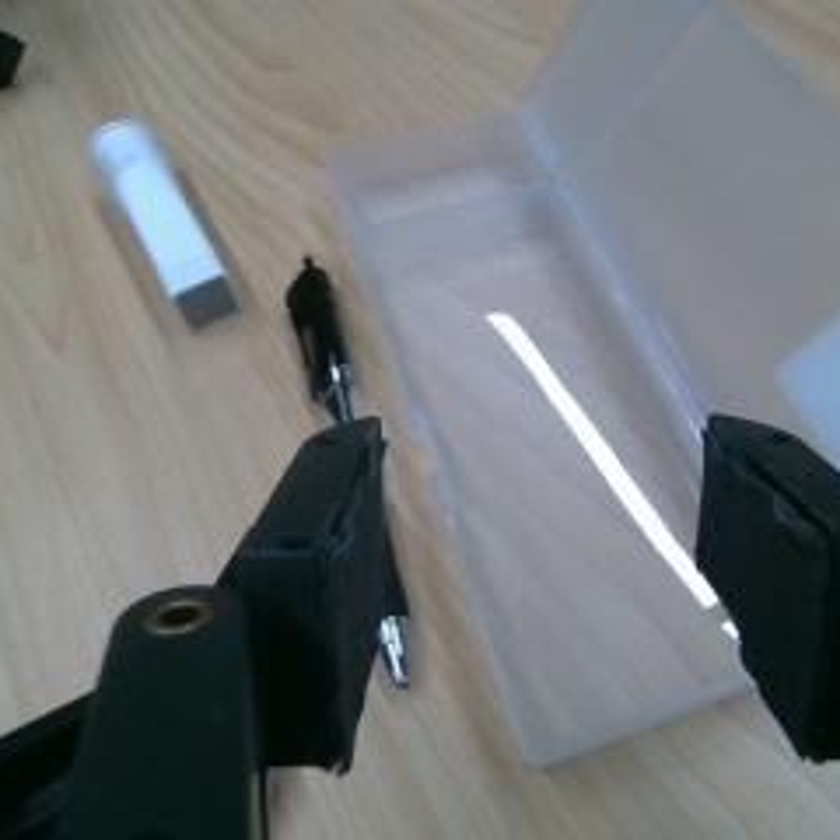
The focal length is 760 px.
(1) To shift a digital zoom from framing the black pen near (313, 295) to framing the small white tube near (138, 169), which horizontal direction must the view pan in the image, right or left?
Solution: left
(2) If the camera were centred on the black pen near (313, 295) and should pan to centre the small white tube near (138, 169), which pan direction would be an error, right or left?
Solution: right
